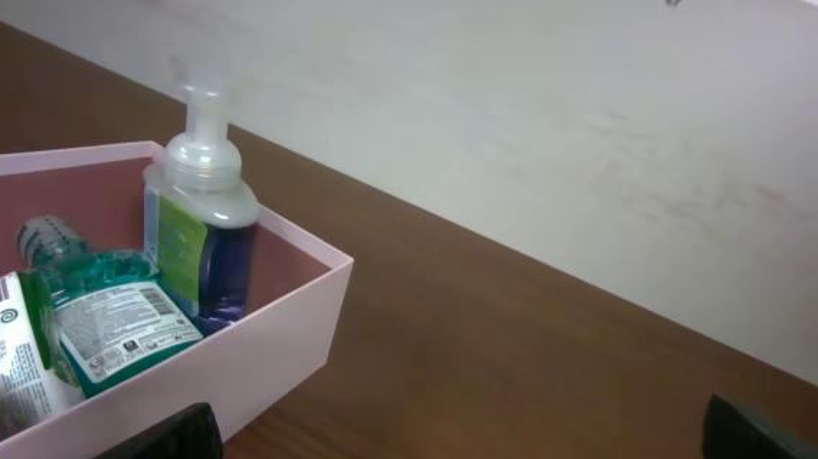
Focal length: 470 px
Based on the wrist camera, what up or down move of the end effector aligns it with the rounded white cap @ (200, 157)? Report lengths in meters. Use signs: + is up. 0.011
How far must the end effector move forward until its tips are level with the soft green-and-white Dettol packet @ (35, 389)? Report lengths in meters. 0.087
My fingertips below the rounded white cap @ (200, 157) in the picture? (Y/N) Y
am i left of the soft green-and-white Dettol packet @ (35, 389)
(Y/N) N
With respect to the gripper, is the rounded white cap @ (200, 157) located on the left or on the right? left
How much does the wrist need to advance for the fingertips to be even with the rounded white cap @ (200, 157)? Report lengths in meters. 0.203
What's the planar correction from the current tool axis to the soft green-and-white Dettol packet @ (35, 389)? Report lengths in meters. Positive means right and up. -0.180, -0.066
